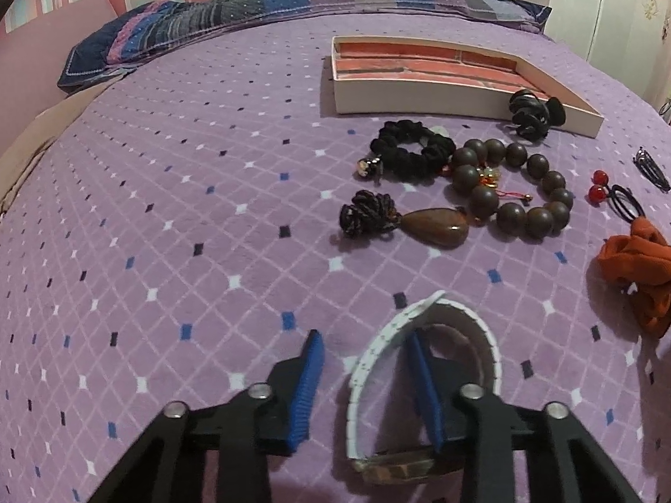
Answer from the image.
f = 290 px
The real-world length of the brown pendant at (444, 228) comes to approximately 4 cm.
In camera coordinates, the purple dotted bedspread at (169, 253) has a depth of 15 cm.
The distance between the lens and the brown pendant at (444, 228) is 15 cm.
